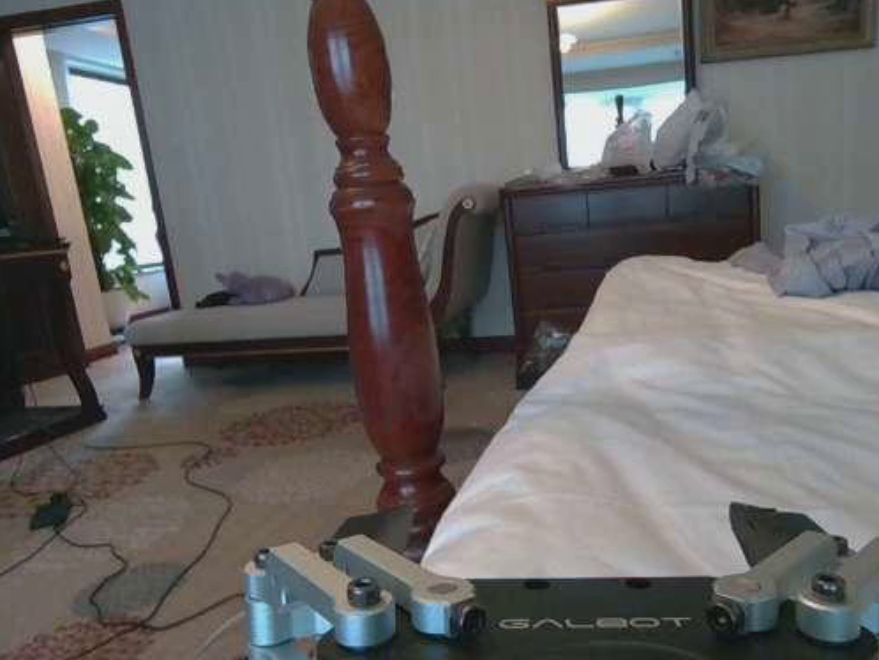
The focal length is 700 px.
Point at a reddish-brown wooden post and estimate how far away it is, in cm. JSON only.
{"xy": [394, 353], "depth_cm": 73.6}
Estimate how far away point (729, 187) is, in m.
2.99
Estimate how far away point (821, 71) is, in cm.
328.6
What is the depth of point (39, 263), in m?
2.84
